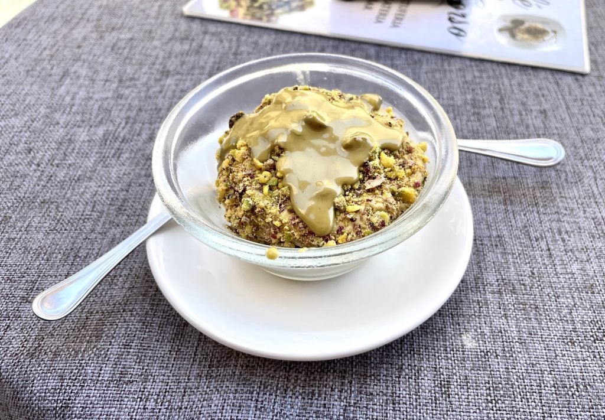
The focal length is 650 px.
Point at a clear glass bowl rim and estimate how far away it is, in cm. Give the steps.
Location: (309, 253)
Opposite edges: (156, 186), (456, 169)
Apparent span = sqrt((456 - 156)^2 + (186 - 169)^2) = 300 px
Real span: about 12.0 cm
Distance from the camera = focal length * real span / apparent span = 650 * 12.0 / 300 = 26.0 cm
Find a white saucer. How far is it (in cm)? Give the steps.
Location: (321, 302)
Opposite edges: (171, 302), (459, 280)
Apparent span = sqrt((459 - 171)^2 + (302 - 280)^2) = 289 px
Real span: about 12.0 cm
Distance from the camera = focal length * real span / apparent span = 650 * 12.0 / 289 = 27.0 cm
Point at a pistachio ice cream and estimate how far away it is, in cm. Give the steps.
Location: (316, 168)
Opposite edges: (218, 178), (426, 158)
Apparent span = sqrt((426 - 218)^2 + (178 - 158)^2) = 209 px
Real span: about 8.6 cm
Distance from the camera = focal length * real span / apparent span = 650 * 8.6 / 209 = 26.7 cm
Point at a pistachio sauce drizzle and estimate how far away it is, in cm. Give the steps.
Location: (314, 146)
Opposite edges: (225, 139), (396, 149)
Apparent span = sqrt((396 - 225)^2 + (149 - 139)^2) = 171 px
Real span: about 7.0 cm
Distance from the camera = focal length * real span / apparent span = 650 * 7.0 / 171 = 26.6 cm
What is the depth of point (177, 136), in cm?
29.5
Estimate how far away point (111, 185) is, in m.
0.342
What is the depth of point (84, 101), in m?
0.393
